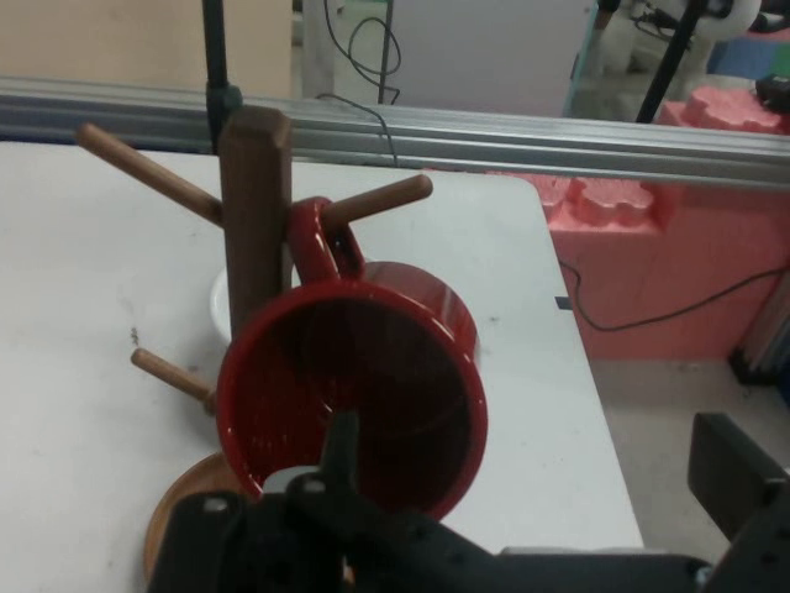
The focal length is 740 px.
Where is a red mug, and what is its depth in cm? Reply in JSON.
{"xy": [374, 339], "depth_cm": 33.3}
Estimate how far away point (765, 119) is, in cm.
115.5
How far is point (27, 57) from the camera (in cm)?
102.1
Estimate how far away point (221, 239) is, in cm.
70.7
